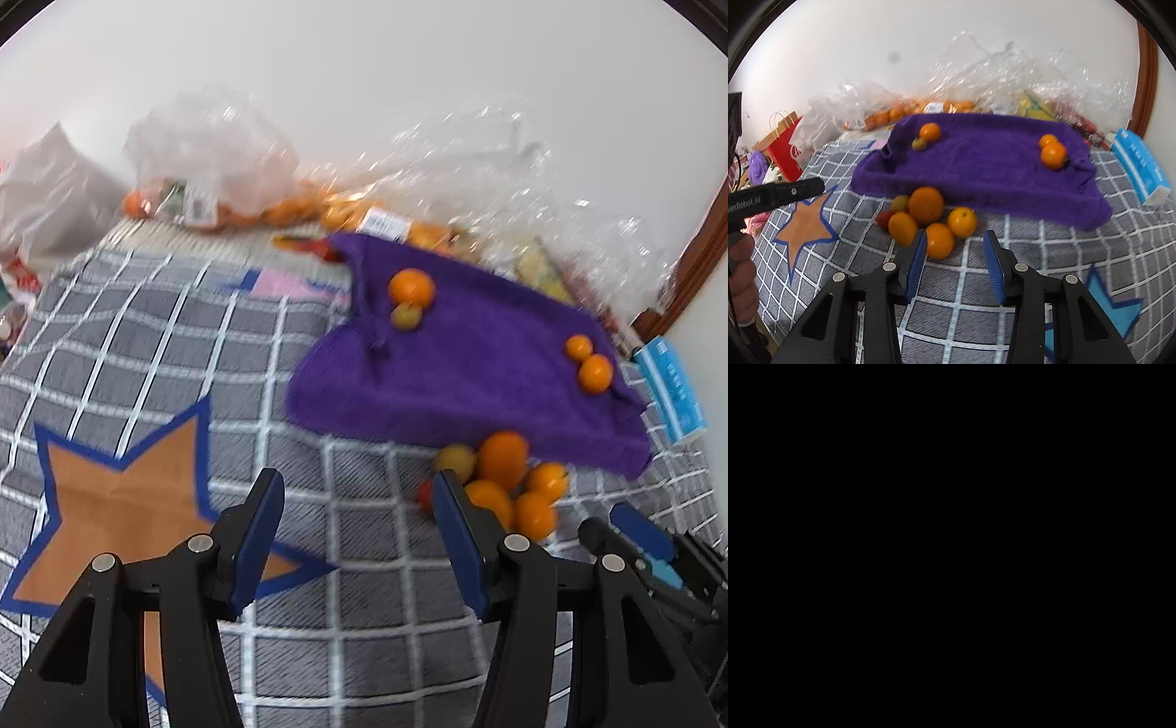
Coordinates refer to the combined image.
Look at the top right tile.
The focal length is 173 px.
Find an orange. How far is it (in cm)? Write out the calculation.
Position in the image: (939, 240)
Opposite edges: (939, 222), (942, 259)
Size in the image = √((942 − 939)² + (259 − 222)²) = 37 px
True size ≈ 3.7 cm
Distance from the camera = focal length × true size / size in the image = 173 × 3.7 / 37 = 17.3 cm
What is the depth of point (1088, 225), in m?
0.162
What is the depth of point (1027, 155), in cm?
26.7
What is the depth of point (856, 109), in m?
0.314
